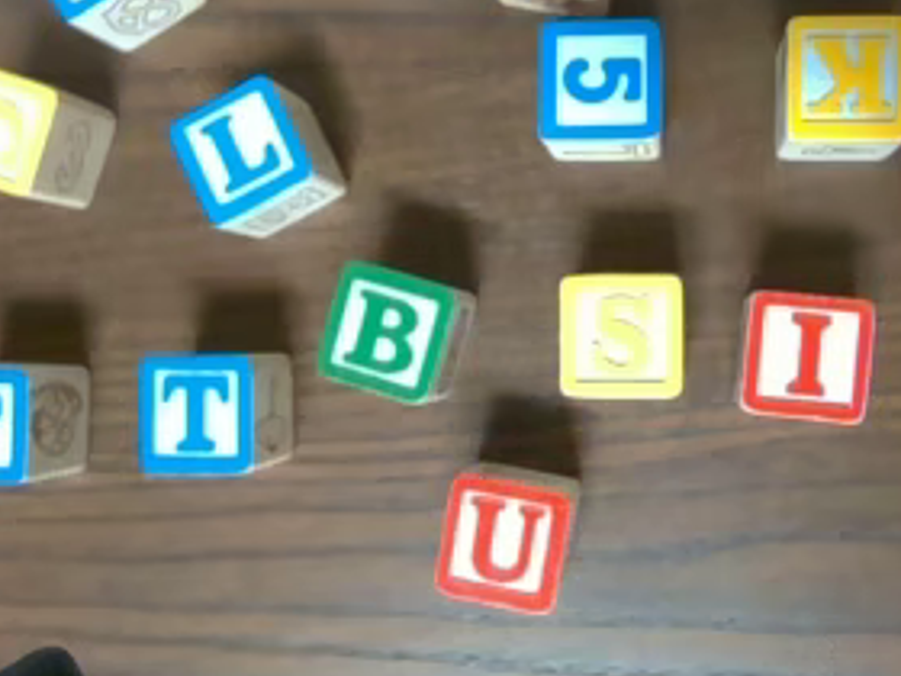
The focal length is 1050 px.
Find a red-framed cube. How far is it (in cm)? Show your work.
Location: (809, 358)
Endpoints: (743, 352), (871, 363)
Span in pixels = √((871 - 743)² + (363 - 352)²) = 128 px
Real span ≈ 3.1 cm
Distance = focal length · real span / span in pixels = 1050 · 3.1 / 128 = 25.4 cm
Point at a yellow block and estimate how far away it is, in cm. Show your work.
Location: (622, 307)
Endpoints: (561, 336), (683, 336)
Span in pixels = 683 - 561 = 122 px
Real span ≈ 3.0 cm
Distance = focal length · real span / span in pixels = 1050 · 3.0 / 122 = 25.8 cm
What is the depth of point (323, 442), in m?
0.295
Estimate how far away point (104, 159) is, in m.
0.302
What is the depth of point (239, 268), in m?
0.298
